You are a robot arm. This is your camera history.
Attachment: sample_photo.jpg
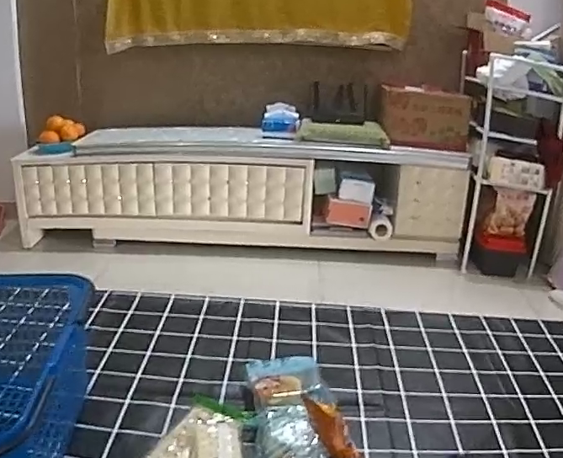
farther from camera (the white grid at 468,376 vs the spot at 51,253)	The spot at 51,253
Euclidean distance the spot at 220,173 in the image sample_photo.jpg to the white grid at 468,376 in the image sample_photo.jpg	1.4 metres
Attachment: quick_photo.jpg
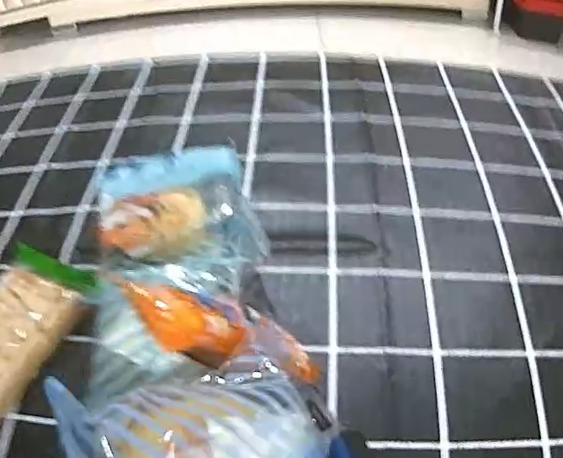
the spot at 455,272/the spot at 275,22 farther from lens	The spot at 275,22
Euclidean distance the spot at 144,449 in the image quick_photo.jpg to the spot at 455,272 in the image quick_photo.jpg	0.2 metres
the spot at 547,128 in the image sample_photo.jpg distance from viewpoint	1.7 metres
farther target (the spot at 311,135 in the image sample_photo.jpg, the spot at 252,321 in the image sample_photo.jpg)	The spot at 311,135 in the image sample_photo.jpg
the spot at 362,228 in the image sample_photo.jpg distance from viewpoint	1.9 metres
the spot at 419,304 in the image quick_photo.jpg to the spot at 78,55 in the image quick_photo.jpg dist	1.4 metres
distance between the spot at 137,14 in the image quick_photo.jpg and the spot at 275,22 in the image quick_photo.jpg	0.5 metres
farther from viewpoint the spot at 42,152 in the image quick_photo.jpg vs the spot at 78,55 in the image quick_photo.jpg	The spot at 78,55 in the image quick_photo.jpg
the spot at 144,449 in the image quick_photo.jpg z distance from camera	0.1 metres
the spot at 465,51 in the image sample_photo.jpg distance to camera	1.9 metres
